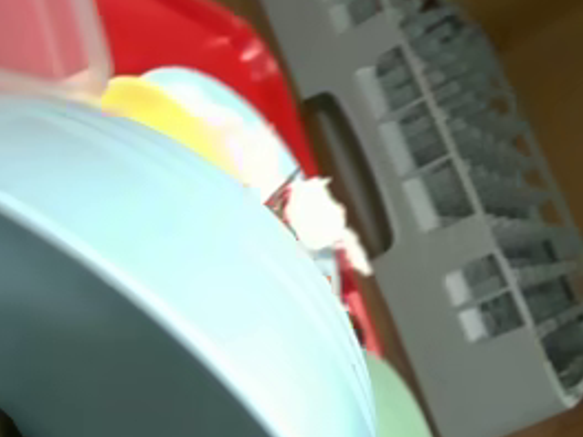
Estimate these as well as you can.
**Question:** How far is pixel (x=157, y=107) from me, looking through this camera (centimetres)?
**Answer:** About 28.9 centimetres.

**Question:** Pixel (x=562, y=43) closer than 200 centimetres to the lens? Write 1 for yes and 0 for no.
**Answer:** 1

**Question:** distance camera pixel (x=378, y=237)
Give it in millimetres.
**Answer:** About 593 millimetres.

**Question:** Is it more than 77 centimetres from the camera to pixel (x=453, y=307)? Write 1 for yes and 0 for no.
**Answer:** 0

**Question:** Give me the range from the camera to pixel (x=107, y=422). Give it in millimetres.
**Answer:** About 131 millimetres.

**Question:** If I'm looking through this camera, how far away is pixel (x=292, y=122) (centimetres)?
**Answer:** About 54.7 centimetres.

